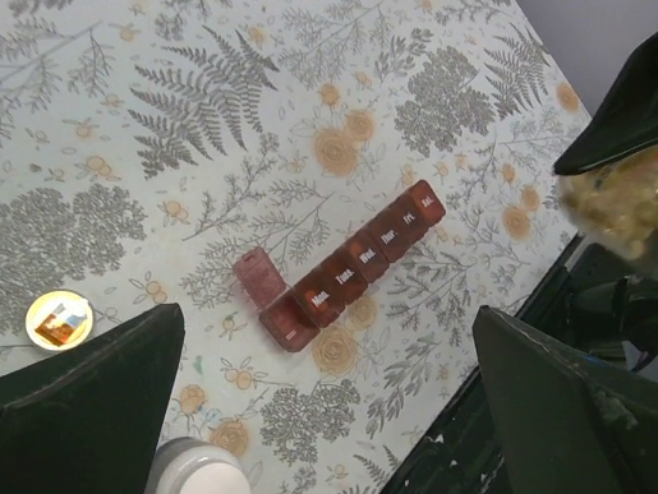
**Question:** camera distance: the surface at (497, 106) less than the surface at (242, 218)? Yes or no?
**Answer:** No

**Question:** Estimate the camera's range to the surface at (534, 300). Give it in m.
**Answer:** Around 0.517 m

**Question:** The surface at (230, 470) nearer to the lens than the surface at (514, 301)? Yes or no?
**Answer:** Yes

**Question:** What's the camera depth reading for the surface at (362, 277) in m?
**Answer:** Around 0.398 m

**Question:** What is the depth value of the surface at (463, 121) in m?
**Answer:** Around 0.530 m

